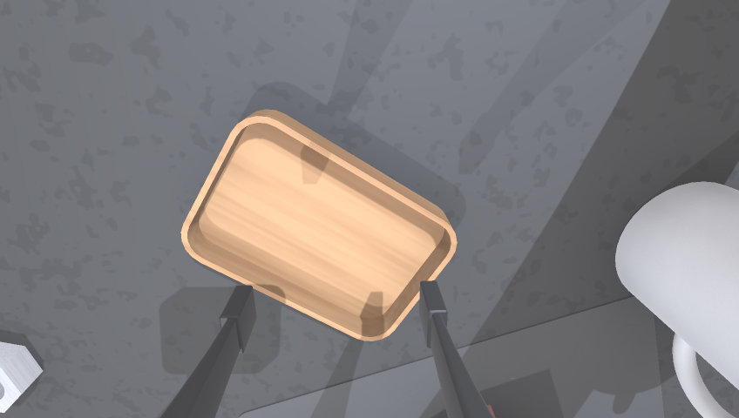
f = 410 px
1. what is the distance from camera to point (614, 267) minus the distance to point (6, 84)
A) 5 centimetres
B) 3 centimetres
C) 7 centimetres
A
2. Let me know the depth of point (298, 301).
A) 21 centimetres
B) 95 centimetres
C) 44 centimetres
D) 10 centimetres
A
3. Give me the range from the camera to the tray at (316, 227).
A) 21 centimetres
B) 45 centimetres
A
